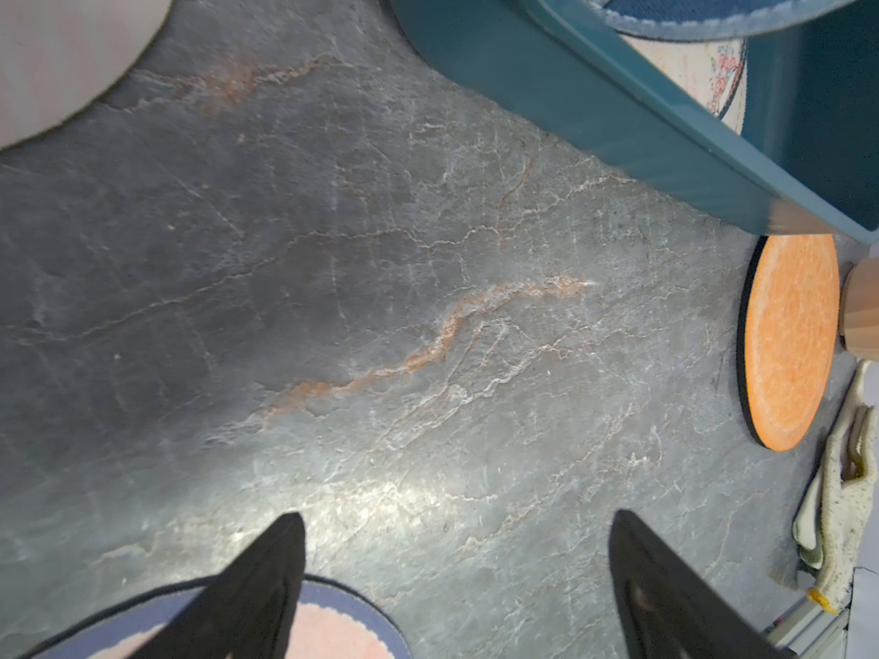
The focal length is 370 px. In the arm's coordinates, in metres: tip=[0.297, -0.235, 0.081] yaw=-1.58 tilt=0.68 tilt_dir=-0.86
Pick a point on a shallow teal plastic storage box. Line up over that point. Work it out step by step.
Shallow teal plastic storage box: pixel (511, 37)
Spot straight below the gripper: (362, 451)
Gap right in the image ≈ 0.027 m
Gap up in the image ≈ 0.129 m
Image right, in the arm's axes = (cos(yaw), sin(yaw)) = (cos(-1.58), sin(-1.58)) = (-0.009, -1.000)
Image up, in the arm's axes = (-sin(yaw), cos(yaw)) = (1.000, -0.009)
Move = gap right × image right + gap up × image up = 0.027 × (-0.009, -1.000) + 0.129 × (1.000, -0.009) = (0.129, -0.028) m
Goal = tip + move = (0.297, -0.235) + (0.129, -0.028) = (0.426, -0.263) m
Length of the move = √(0.129² + (-0.028)²) = 0.132 m
Lined up to begin with (within 0.02 m)? 0.132 ≥ 0.02, so no
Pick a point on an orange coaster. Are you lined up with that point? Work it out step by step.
Orange coaster: pixel (789, 307)
Spot straight below the gripper: (362, 451)
Gap right in the image ≈ 0.391 m
Gap up in the image ≈ 0.054 m
Image right, in the arm's axes = (cos(yaw), sin(yaw)) = (cos(-1.58), sin(-1.58)) = (-0.009, -1.000)
Image up, in the arm's axes = (-sin(yaw), cos(yaw)) = (1.000, -0.009)
Move = gap right × image right + gap up × image up = 0.391 × (-0.009, -1.000) + 0.054 × (1.000, -0.009) = (0.050, -0.391) m
Goal = tip + move = (0.297, -0.235) + (0.050, -0.391) = (0.347, -0.626) m
Length of the move = √(0.050² + (-0.391)²) = 0.394 m
Lined up (within 0.02 m)? 0.394 ≥ 0.02, so no
